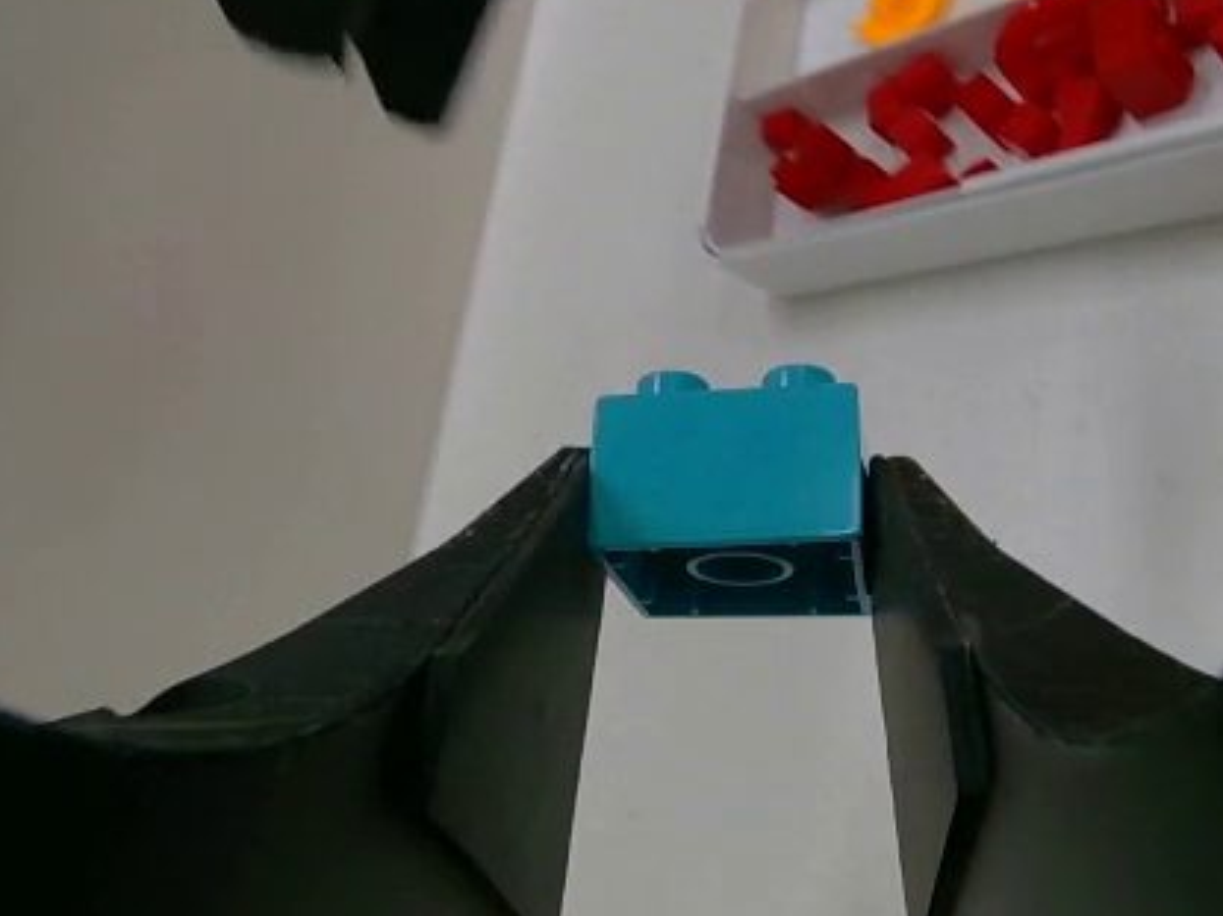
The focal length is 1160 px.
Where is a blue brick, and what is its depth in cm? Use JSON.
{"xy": [726, 490], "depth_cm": 12.9}
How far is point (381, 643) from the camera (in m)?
0.085
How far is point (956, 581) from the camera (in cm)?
9.8
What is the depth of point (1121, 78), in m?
0.383
